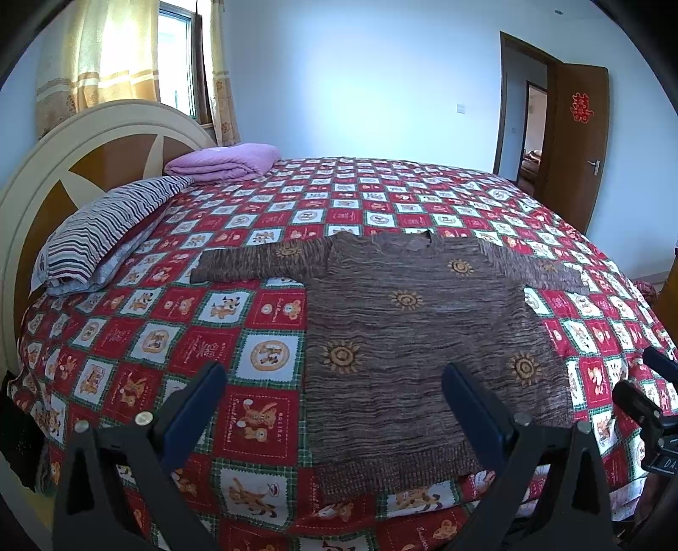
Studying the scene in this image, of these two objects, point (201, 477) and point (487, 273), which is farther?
point (487, 273)

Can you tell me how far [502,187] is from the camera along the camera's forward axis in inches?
39.83

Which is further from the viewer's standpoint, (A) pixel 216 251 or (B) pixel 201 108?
(B) pixel 201 108

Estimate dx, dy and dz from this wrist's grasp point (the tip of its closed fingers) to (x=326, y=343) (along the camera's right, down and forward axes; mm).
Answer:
(-6, 39, 211)

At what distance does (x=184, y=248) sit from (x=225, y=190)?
488mm

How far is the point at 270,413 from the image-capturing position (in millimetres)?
267

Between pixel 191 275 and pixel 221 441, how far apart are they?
1.085 ft

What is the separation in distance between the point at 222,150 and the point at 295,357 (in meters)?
1.24

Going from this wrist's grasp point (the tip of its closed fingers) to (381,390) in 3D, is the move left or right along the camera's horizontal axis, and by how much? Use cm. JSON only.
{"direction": "right", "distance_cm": 6.0}

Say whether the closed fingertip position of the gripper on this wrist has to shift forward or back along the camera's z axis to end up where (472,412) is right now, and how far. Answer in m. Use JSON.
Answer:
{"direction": "back", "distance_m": 0.054}

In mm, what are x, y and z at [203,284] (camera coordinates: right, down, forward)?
(-242, -7, 447)

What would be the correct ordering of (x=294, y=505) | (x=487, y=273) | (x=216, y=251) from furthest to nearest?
1. (x=216, y=251)
2. (x=487, y=273)
3. (x=294, y=505)

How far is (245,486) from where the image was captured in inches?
7.92

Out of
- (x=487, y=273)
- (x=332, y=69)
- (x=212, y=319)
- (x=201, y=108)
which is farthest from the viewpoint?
(x=332, y=69)

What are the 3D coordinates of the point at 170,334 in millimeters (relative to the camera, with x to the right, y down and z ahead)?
(-249, 73, 341)

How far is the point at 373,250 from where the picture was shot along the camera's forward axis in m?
0.53

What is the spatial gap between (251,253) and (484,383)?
0.49 metres

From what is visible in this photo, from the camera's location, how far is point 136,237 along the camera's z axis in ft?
1.85

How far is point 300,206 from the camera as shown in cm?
73.3

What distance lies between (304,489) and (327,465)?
3.7 centimetres

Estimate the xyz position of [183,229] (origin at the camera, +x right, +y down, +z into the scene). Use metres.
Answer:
(-0.440, -0.172, 0.665)

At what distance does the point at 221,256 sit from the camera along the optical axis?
524 millimetres

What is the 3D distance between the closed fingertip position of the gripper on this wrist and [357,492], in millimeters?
187

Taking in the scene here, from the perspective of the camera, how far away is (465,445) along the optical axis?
0.723ft

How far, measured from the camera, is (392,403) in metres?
0.27

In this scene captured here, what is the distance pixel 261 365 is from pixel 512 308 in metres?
0.41
